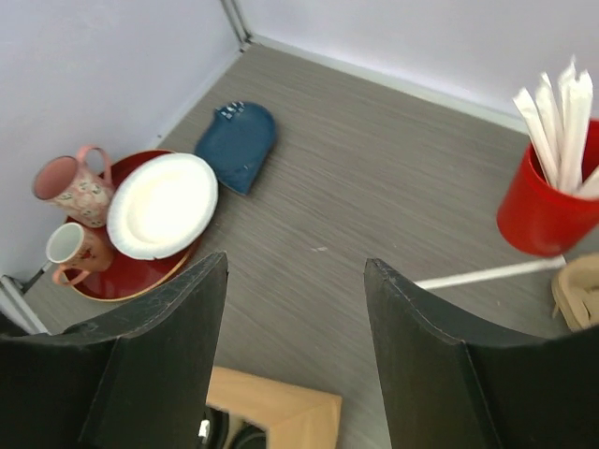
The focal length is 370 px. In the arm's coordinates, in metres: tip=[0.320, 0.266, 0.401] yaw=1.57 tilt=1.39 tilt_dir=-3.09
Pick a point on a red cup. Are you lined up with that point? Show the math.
Red cup: at (541, 220)
Where the gripper would land if lowered straight down: (370, 377)
Gap right in the picture: about 0.216 m
Gap up in the picture: about 0.152 m
Picture right, in the arm's axes = (cos(yaw), sin(yaw)) = (cos(1.57), sin(1.57)) = (0.001, 1.000)
Picture up, in the arm's axes = (-sin(yaw), cos(yaw)) = (-1.000, 0.001)
Move = gap right * picture right + gap up * picture up = 0.216 * (0.001, 1.000) + 0.152 * (-1.000, 0.001) = (-0.152, 0.216) m
New position = tip + move = (0.320, 0.266) + (-0.152, 0.216) = (0.168, 0.482) m
Length of the move = sqrt((-0.152)^2 + 0.216^2) = 0.264 m
Lined up (within 0.02 m)? 0.264 >= 0.02, so no
